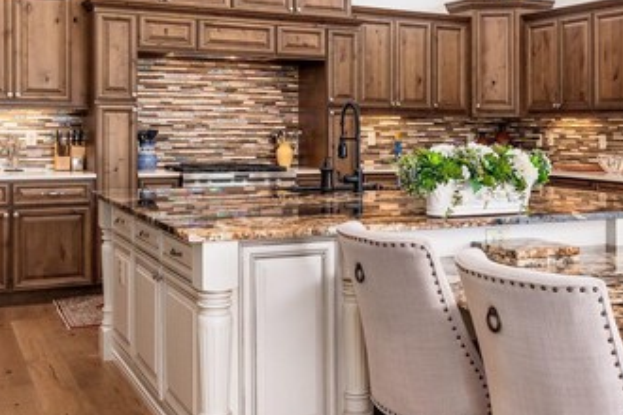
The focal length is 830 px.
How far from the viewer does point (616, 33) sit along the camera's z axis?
21.6 ft

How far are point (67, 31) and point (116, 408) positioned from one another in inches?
133

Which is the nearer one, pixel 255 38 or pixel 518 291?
pixel 518 291

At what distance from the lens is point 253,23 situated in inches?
260

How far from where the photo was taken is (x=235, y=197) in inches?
162

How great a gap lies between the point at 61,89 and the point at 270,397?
13.0 ft

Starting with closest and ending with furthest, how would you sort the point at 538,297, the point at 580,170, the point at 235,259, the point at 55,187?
the point at 538,297 → the point at 235,259 → the point at 55,187 → the point at 580,170

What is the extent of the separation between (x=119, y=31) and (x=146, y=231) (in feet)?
9.62

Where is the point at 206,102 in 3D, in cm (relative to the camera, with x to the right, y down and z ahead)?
(-89, -90, 706)

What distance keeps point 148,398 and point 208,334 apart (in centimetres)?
112

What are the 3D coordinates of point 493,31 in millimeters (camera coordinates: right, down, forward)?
(1726, -1671, 7621)

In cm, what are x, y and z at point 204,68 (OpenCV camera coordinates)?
(-90, -118, 701)

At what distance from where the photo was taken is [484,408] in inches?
100

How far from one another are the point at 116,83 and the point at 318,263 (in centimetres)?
359

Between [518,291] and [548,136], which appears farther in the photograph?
[548,136]

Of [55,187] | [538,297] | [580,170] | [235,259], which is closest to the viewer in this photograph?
[538,297]

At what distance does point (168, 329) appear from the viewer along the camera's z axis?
3470 mm

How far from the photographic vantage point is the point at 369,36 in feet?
24.2

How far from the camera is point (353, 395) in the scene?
3174 mm

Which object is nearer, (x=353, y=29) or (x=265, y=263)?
(x=265, y=263)

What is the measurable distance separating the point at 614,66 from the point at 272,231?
4711mm

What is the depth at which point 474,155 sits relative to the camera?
3256 millimetres

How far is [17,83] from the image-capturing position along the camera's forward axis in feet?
20.3
